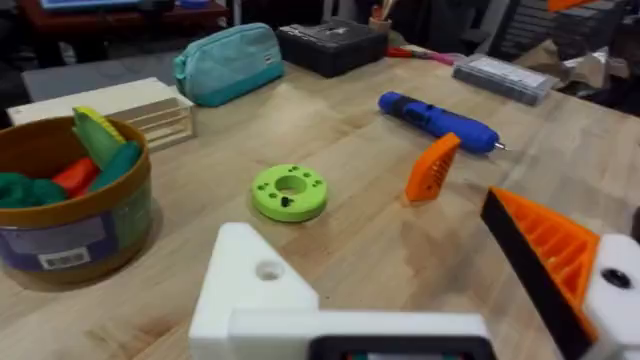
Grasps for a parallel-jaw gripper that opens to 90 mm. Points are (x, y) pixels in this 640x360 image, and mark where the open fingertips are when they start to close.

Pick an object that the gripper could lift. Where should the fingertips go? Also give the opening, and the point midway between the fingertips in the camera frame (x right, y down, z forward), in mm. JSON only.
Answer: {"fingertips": [[400, 154], [470, 170]], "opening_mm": 82, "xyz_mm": [139, -25, 429]}

